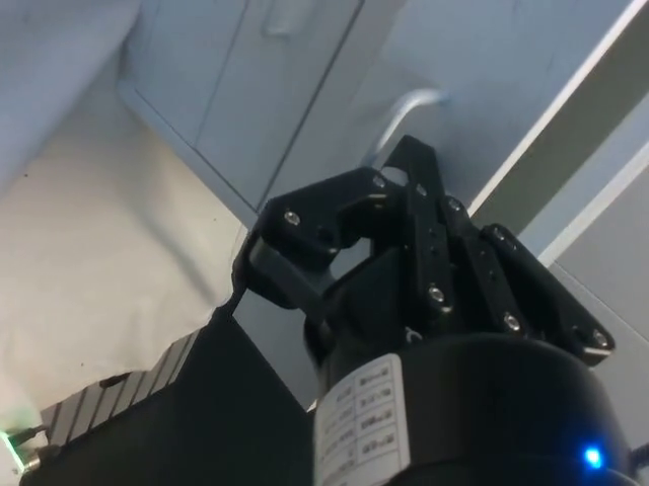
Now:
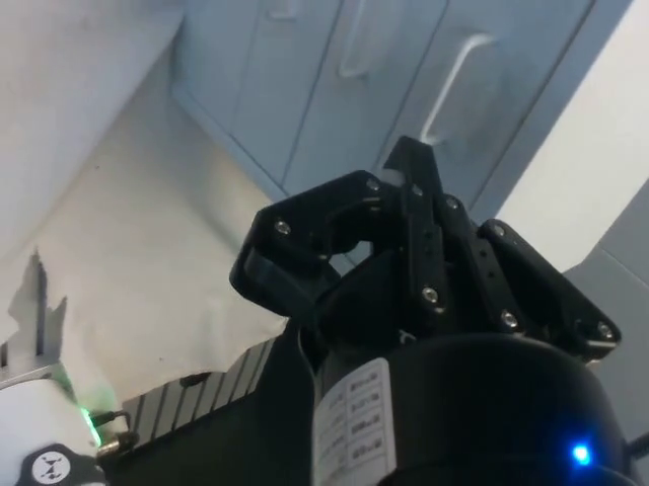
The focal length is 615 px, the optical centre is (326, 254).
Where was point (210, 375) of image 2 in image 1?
[131, 373]
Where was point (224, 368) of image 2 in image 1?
[149, 366]
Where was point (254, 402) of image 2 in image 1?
[173, 395]
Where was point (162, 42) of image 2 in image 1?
[115, 40]
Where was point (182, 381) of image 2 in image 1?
[102, 382]
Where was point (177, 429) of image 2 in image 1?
[94, 429]
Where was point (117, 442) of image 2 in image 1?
[37, 460]
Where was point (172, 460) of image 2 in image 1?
[89, 461]
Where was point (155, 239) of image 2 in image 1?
[87, 246]
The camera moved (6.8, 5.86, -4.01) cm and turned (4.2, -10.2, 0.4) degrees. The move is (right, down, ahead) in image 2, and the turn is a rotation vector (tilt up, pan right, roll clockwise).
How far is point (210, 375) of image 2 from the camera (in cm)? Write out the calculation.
In image 1: (131, 373)
Lens distortion: small
Without the rotation = (131, 373) rotated by (-4.2, 10.2, -0.4) degrees = (245, 416)
Shift in y = 416 - 375 = 41 px
Pixels from centre = 416 - 254 = 162 px
Depth = (focal length · move down - pixels from centre · move ahead) / shift = (615 · 5.86 - 162 · (-4.01)) / 41 = (3603.9 - (-649.62)) / 41 = 4253.52 / 41 = 103.7 cm
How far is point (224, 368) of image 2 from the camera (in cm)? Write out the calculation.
In image 1: (149, 366)
Lens distortion: small
Without the rotation = (149, 366) rotated by (-4.2, 10.2, -0.4) degrees = (262, 410)
Shift in y = 410 - 368 = 42 px
Pixels from centre = 410 - 254 = 156 px
Depth = (focal length · move down - pixels from centre · move ahead) / shift = (615 · 5.86 - 156 · (-4.01)) / 42 = (3603.9 - (-625.56)) / 42 = 4229.46 / 42 = 100.7 cm
